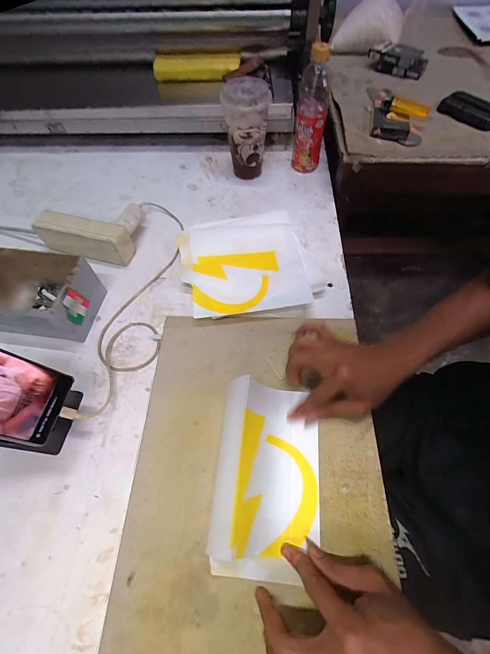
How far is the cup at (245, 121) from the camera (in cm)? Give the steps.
Endpoints: (245, 76), (245, 180)
Real size: about 20.4 cm
Size in pixels = 180 - 76 = 104 px
Focal length: about 300 px
Depth = focal length * real size / size in pixels = 300 * 20.4 / 104 = 58.8 cm
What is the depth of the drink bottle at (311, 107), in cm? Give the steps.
Endpoints: (318, 40), (306, 173)
Real size: about 25.0 cm
Size in pixels = sqrt((318 - 306)^2 + (173 - 40)^2) = 134 px
Depth = focal length * real size / size in pixels = 300 * 25.0 / 134 = 56.0 cm
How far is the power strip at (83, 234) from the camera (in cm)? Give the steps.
Endpoints: (31, 225), (135, 248)
Real size: about 18.3 cm
Size in pixels = sqrt((135 - 31)^2 + (248 - 225)^2) = 107 px
Depth = focal length * real size / size in pixels = 300 * 18.3 / 107 = 51.3 cm
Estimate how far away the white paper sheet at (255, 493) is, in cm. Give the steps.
Endpoints: (283, 390), (256, 581)
Real size: about 20.6 cm
Size in pixels = sqrt((283 - 256)^2 + (581 - 390)^2) = 193 px
Depth = focal length * real size / size in pixels = 300 * 20.6 / 193 = 32.0 cm
